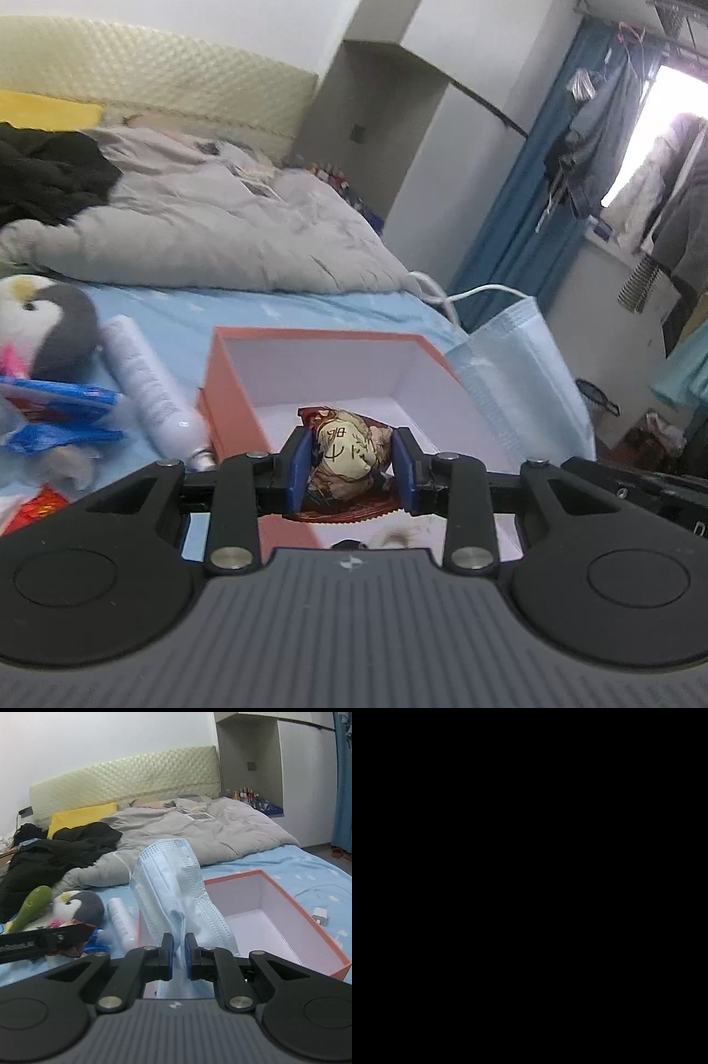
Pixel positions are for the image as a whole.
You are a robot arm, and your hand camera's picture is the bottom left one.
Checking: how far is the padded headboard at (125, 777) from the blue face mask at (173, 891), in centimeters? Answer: about 191.4 cm
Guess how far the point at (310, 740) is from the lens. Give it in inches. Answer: about 53.1 in
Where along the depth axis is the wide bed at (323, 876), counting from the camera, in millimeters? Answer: about 633 mm
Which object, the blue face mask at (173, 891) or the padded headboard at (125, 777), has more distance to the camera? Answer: the padded headboard
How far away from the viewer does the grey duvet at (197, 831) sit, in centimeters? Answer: about 97.2 cm
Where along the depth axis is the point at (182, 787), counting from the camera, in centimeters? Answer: about 183.7 cm
